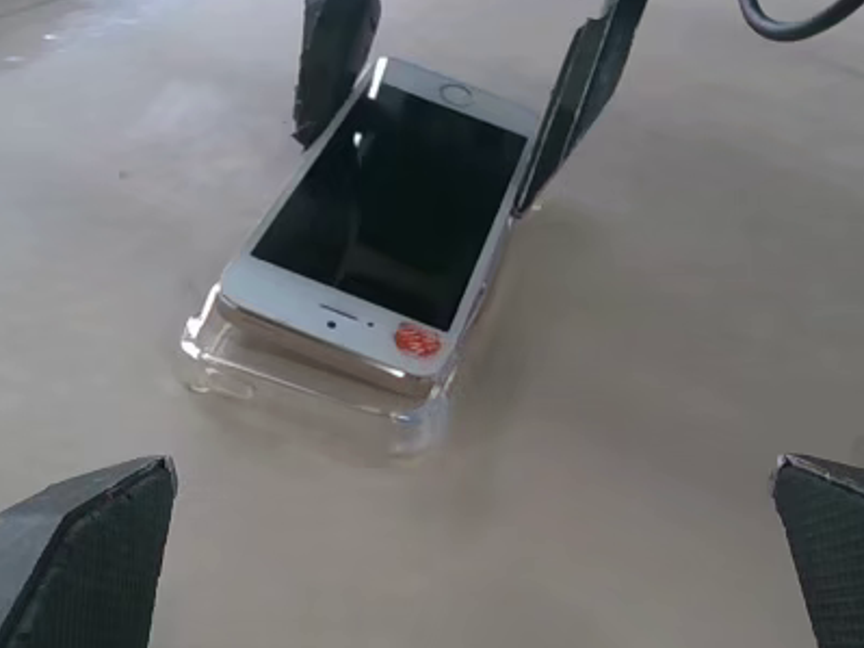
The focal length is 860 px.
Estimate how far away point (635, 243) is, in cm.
22.7
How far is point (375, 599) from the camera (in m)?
0.143
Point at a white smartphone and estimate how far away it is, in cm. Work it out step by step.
Pixel: (375, 254)
Endpoints: (292, 180), (494, 264)
Apparent span = sqrt((494 - 292)^2 + (264 - 180)^2) = 219 px
Real span ≈ 5.5 cm
Distance = focal length * real span / apparent span = 860 * 5.5 / 219 = 21.6 cm
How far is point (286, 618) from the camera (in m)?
0.137
